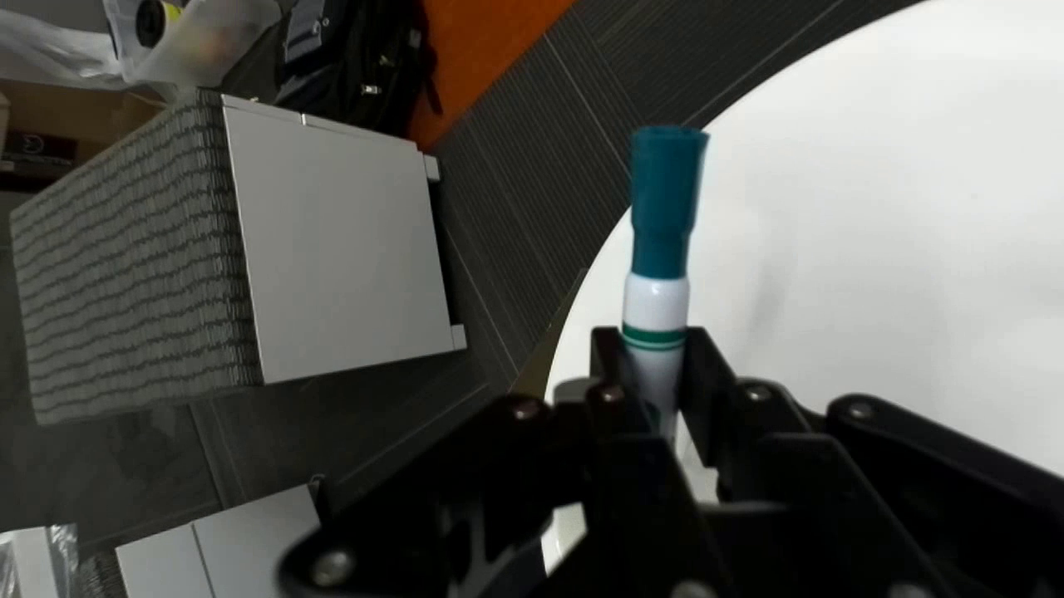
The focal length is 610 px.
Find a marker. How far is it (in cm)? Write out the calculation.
Position in the image: (667, 146)
Endpoints: (627, 278), (689, 285)
Size in the image = sqrt((689 - 627)^2 + (285 - 278)^2) = 62 px
Physical size ≈ 1.5 cm
Depth = focal length * physical size / size in the image = 610 * 1.5 / 62 = 14.8 cm
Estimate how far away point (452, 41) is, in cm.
132.7
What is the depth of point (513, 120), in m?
1.25
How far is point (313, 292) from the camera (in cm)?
101.2
